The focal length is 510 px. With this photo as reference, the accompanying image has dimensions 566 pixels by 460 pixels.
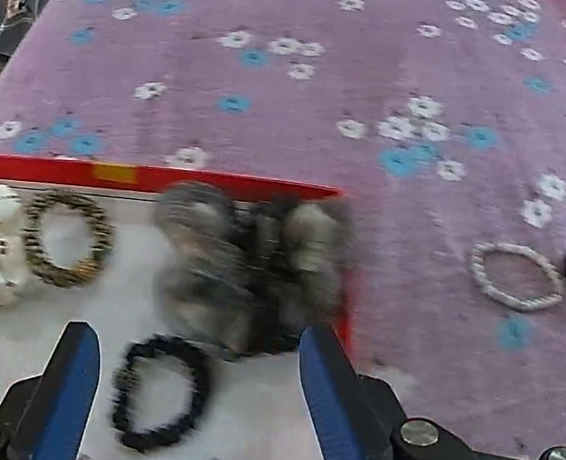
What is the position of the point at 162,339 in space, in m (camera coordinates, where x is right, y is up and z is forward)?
(-0.061, -0.056, 0.252)

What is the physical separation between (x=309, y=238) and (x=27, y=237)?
147 millimetres

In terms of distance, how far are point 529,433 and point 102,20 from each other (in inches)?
17.95

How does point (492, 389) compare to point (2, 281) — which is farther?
point (492, 389)

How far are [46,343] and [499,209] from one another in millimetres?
301

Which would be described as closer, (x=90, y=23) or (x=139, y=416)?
(x=139, y=416)

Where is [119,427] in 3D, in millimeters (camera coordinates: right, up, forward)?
(-77, -98, 228)

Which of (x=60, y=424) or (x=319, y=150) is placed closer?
(x=60, y=424)

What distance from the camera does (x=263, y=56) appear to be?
1.304 feet

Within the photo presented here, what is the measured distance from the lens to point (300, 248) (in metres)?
0.249

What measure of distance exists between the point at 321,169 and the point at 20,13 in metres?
1.181

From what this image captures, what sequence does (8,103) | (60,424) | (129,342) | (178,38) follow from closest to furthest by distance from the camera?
(60,424) < (129,342) < (8,103) < (178,38)

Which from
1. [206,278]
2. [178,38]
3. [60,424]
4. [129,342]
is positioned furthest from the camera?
[178,38]

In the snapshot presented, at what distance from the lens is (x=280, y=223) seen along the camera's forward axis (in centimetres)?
26.2

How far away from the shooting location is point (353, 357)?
274 millimetres

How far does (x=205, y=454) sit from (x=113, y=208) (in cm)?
15.5

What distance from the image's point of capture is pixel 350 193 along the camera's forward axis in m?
0.332

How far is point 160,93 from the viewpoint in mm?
368

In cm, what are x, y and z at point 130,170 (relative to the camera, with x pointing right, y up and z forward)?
(-8.9, 3.5, 29.0)

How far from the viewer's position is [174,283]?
23.4 cm

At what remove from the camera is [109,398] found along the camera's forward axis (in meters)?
0.240

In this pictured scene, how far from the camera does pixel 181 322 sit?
0.779ft

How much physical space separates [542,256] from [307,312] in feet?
0.619
